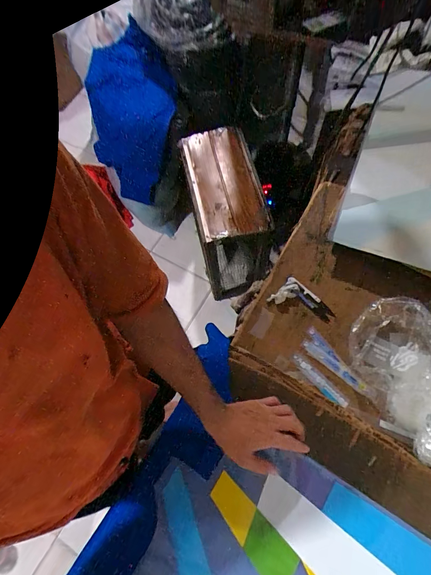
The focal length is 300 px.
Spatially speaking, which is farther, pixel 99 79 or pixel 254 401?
pixel 99 79

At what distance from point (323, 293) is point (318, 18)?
2.909 ft

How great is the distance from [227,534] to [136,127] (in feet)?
4.932

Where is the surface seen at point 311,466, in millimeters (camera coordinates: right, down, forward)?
(162, 301, 508)

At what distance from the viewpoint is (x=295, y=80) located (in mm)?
1515

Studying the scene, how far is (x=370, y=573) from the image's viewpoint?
0.458 m

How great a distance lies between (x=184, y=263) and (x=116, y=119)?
0.750 meters

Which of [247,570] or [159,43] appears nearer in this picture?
[247,570]

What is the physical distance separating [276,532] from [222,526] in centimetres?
8.8

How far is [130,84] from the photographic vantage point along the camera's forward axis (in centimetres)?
128.1

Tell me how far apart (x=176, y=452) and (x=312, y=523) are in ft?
0.799

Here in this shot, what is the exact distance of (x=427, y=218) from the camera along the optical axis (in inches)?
25.54

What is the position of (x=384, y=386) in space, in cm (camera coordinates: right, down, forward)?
(31.3, 18.2, 55.9)

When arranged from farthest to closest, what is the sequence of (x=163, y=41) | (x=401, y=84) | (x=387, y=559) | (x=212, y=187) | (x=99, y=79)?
1. (x=99, y=79)
2. (x=163, y=41)
3. (x=212, y=187)
4. (x=401, y=84)
5. (x=387, y=559)

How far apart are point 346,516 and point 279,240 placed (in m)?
0.832

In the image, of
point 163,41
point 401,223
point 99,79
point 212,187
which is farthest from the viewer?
point 99,79

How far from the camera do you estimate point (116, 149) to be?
1.484m

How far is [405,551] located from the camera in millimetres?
465

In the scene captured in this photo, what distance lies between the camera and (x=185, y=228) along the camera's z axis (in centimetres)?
161.1

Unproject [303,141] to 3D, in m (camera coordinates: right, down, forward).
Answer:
(0.528, -0.880, 1.818)

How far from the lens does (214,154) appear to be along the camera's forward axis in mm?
1098

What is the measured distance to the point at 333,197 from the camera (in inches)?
27.84

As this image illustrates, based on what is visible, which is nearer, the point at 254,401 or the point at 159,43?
the point at 254,401
